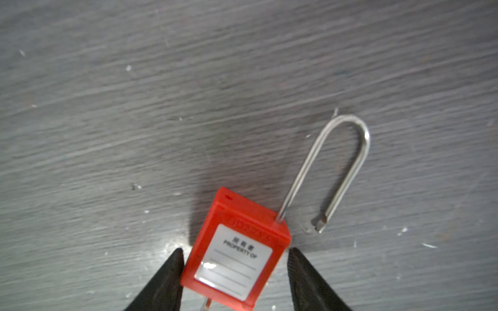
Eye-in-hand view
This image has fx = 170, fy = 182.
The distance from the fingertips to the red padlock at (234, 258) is 0.014 meters.
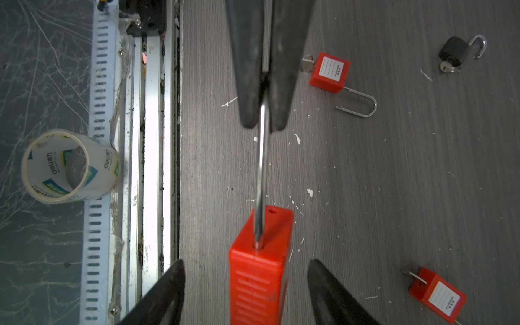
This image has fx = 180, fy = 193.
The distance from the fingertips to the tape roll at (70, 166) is 0.321 meters.
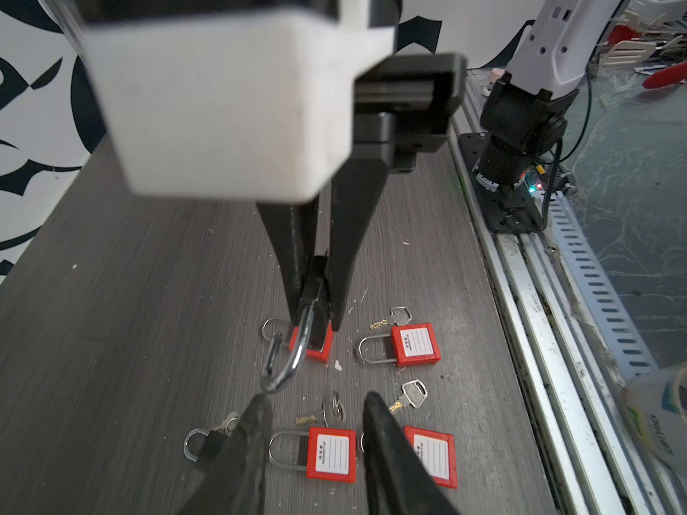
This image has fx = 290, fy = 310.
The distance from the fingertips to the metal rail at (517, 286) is 0.371 meters.
